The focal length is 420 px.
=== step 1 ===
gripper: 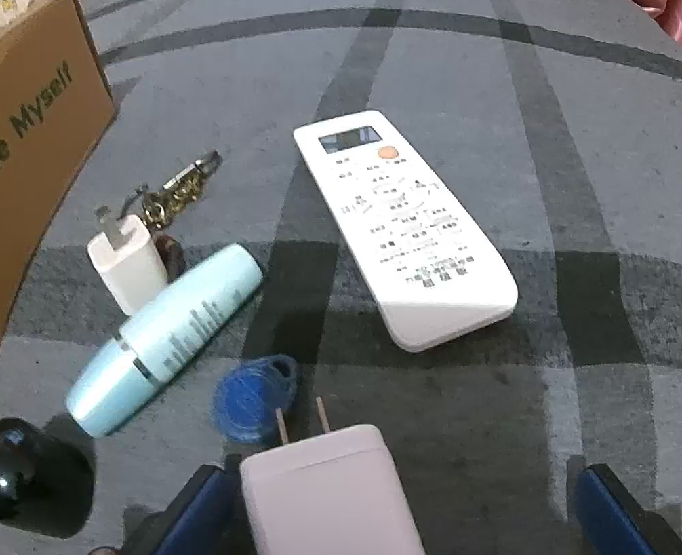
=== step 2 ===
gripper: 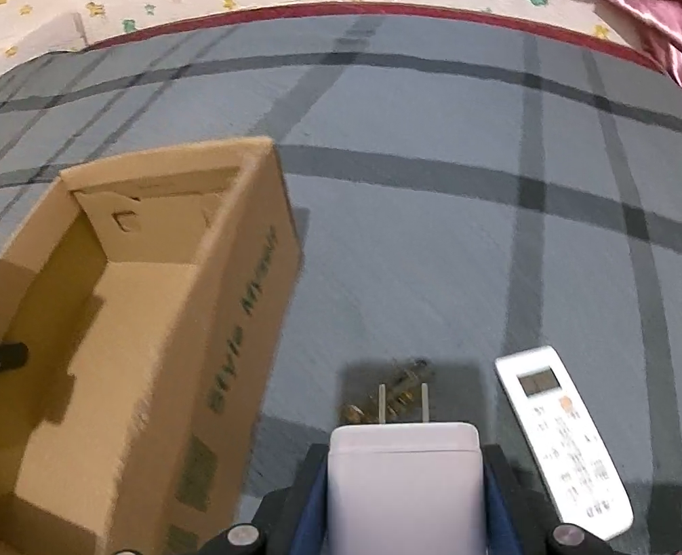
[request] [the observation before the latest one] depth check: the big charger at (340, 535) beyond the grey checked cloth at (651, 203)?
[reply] No
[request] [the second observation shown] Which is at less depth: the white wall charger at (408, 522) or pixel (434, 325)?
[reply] It's the white wall charger at (408, 522).
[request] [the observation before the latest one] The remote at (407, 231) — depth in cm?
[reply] About 15.0 cm from the camera.
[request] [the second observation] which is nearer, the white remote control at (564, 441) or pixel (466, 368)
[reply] The white remote control at (564, 441), it seems.
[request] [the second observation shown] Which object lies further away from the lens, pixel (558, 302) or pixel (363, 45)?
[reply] Probably pixel (363, 45).
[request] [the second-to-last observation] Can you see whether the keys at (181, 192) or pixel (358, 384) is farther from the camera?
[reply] My answer is the keys at (181, 192).
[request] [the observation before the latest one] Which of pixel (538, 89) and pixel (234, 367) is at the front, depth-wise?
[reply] Should be pixel (234, 367).
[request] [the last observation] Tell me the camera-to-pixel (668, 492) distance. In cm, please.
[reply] It's 18.1 cm away.
